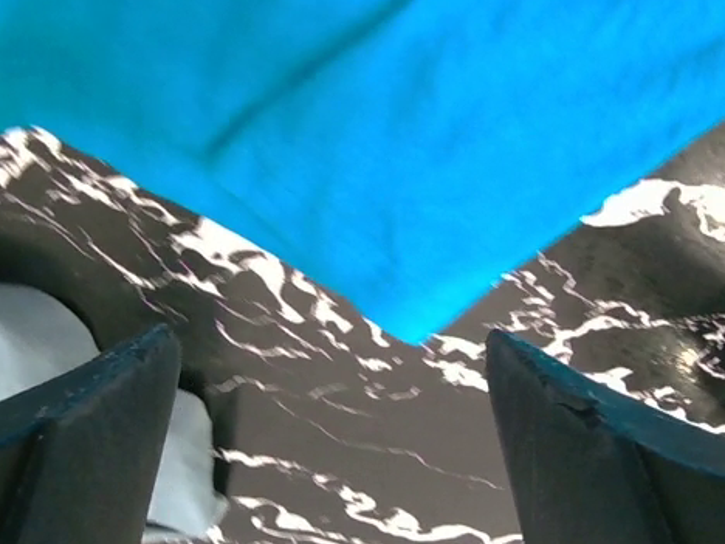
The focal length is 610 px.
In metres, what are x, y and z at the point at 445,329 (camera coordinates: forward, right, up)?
(0.248, 0.034, -0.023)

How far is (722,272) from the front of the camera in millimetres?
232

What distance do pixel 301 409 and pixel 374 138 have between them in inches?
5.56

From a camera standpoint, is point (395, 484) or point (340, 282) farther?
point (395, 484)

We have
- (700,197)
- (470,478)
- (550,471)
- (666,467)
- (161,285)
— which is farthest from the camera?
(470,478)

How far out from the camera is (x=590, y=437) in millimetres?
90

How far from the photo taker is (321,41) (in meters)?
0.173

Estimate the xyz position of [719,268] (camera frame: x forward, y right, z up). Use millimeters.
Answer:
(230, 135, 1)

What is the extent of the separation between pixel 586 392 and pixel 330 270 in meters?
0.121

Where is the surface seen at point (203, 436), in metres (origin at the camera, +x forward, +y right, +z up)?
(0.268, -0.071, -0.073)

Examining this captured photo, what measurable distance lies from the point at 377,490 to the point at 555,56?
9.15 inches

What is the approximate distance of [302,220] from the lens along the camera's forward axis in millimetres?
204

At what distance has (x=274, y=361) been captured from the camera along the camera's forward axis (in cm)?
26.0

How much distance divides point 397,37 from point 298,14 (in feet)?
0.095

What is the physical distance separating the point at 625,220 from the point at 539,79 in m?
0.067

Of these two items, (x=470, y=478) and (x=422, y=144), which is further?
(x=470, y=478)

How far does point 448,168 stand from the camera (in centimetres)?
19.7

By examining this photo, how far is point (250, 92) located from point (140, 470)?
0.376 ft

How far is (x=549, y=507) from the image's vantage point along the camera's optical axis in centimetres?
10.7

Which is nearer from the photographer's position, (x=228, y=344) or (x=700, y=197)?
(x=700, y=197)

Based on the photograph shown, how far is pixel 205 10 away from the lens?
16.8 centimetres

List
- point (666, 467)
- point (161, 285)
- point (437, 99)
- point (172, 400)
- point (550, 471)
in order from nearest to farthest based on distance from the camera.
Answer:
point (666, 467) < point (550, 471) < point (172, 400) < point (437, 99) < point (161, 285)

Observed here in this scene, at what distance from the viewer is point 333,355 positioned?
257 millimetres
